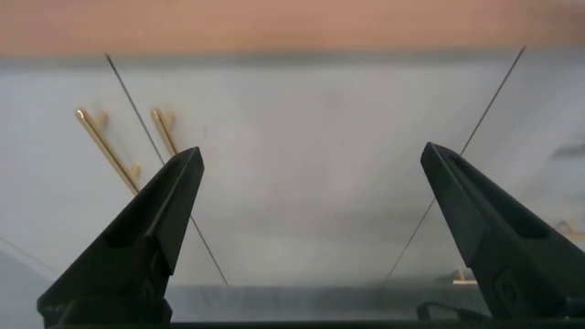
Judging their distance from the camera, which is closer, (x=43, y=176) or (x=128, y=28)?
(x=128, y=28)

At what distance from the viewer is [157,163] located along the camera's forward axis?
0.37 m

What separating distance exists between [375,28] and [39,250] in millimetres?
784

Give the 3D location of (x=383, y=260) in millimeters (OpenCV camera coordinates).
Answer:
(202, 206, 648)

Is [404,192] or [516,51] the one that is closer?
[516,51]

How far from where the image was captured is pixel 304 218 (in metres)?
0.49

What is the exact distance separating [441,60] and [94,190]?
18.36 inches

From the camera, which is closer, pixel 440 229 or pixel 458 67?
pixel 458 67

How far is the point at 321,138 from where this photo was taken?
331mm

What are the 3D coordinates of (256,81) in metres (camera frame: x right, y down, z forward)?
(-0.033, -0.077, 0.269)

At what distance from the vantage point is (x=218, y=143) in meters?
0.34

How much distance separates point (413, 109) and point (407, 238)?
334mm

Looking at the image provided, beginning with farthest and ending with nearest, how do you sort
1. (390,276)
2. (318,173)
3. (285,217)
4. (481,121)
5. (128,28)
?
(390,276) > (285,217) > (318,173) > (481,121) > (128,28)

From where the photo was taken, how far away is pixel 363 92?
279mm

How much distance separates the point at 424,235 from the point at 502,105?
31.7 centimetres

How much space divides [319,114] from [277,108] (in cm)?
4.4

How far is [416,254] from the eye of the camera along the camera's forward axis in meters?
0.62

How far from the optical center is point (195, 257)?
63.4 cm

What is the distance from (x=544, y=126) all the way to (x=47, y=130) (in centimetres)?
54.6

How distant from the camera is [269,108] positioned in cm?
29.6

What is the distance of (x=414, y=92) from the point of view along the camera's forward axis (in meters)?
0.28

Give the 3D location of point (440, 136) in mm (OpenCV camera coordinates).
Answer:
(167, -34, 330)

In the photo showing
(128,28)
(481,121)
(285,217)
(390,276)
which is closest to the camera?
(128,28)
